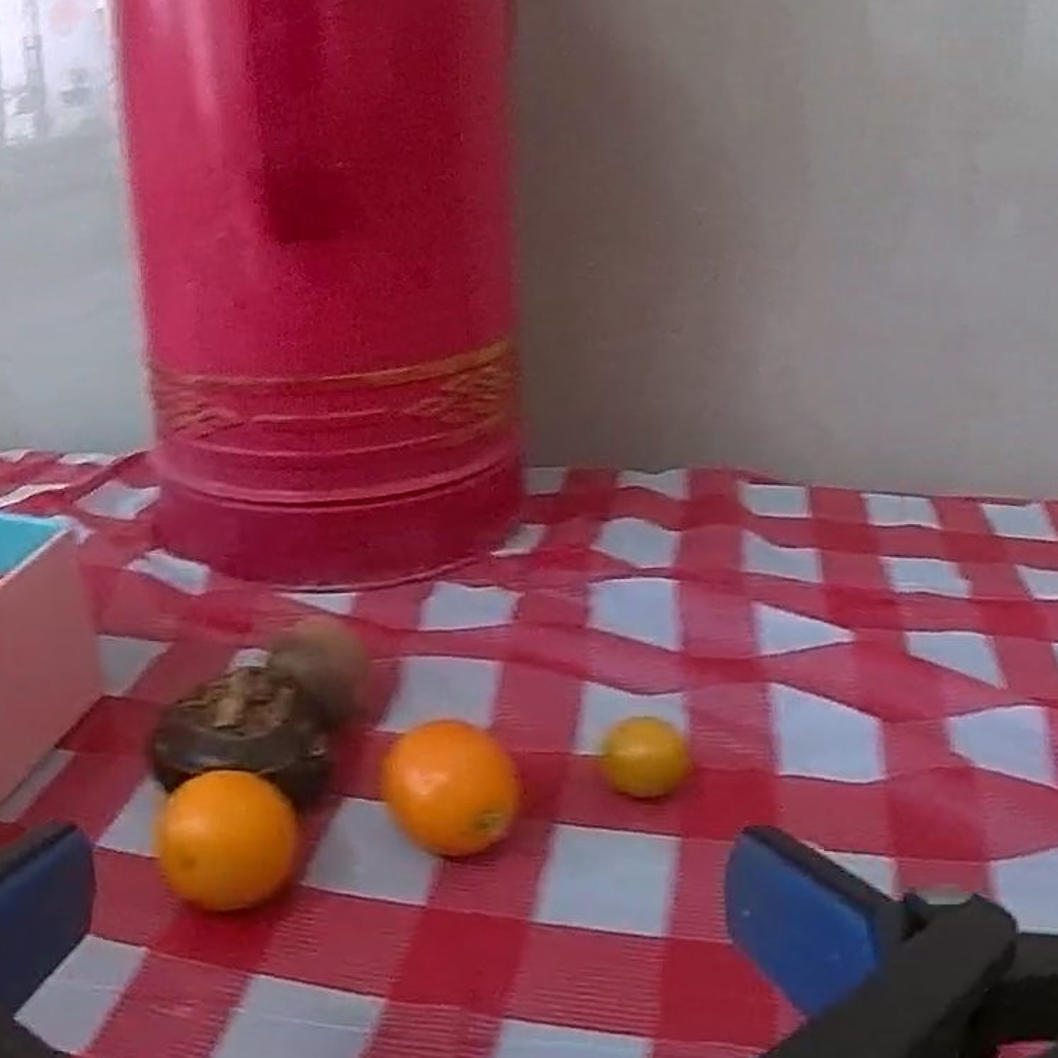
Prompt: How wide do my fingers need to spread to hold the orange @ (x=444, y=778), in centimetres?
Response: 3.0 cm.

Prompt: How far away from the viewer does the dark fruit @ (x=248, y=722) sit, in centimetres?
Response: 25.6 cm.

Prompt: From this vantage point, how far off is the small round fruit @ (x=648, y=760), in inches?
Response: 10.0 in.

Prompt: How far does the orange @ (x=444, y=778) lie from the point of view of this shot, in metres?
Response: 0.237 m.

